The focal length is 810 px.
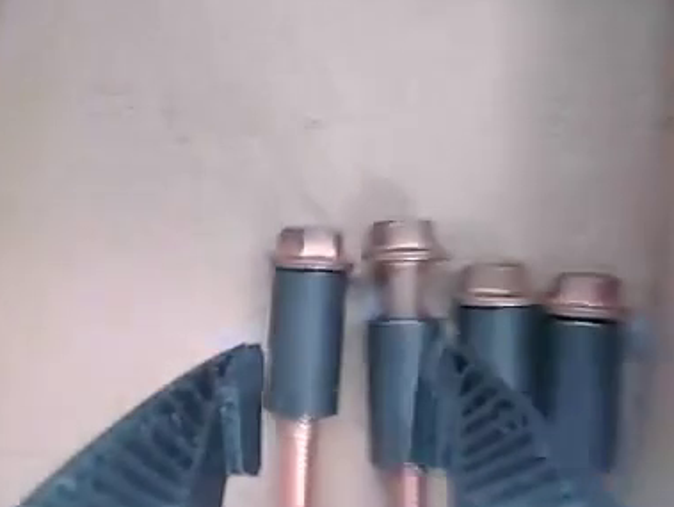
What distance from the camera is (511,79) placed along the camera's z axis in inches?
7.57

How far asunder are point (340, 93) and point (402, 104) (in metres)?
0.016

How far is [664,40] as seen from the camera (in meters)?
0.187

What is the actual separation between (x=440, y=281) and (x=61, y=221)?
0.097 meters

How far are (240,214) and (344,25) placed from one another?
0.053m

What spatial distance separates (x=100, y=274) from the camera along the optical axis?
0.678 ft

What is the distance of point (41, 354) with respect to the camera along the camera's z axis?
208mm

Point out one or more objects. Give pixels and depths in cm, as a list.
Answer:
- sleeved bolts [578,363]: 17.5 cm

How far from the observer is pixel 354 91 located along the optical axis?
0.198 meters

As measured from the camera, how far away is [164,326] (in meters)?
0.205

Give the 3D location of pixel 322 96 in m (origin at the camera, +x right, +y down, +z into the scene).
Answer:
(-0.004, -0.039, 0.199)

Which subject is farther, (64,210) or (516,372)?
(64,210)

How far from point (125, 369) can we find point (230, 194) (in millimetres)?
51

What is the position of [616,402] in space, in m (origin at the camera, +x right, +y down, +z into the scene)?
(0.060, 0.032, 0.177)

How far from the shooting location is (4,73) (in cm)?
20.8

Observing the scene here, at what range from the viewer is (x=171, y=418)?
0.108 metres

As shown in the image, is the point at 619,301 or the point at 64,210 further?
the point at 64,210
